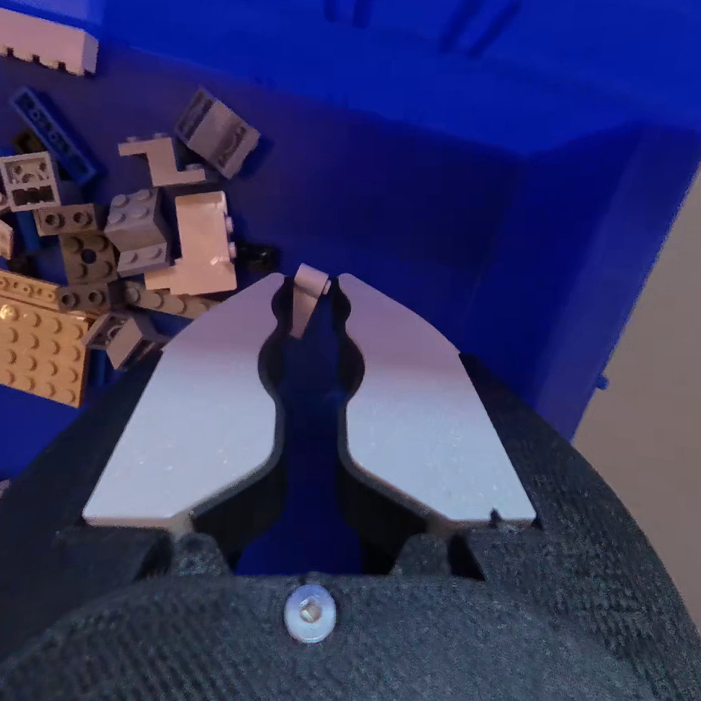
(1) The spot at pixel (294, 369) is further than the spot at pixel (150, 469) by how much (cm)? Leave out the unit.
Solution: 9.1
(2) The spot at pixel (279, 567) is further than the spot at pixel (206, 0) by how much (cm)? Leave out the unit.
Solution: 10.4
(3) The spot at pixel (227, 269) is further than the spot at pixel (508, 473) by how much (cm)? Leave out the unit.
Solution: 6.2
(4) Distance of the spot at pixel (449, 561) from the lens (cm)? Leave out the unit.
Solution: 6.7
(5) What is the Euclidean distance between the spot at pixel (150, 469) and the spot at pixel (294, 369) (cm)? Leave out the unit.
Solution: 9.2
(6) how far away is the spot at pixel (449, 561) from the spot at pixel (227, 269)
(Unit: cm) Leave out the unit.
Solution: 10.5
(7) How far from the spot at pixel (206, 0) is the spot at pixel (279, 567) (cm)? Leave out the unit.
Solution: 19.1
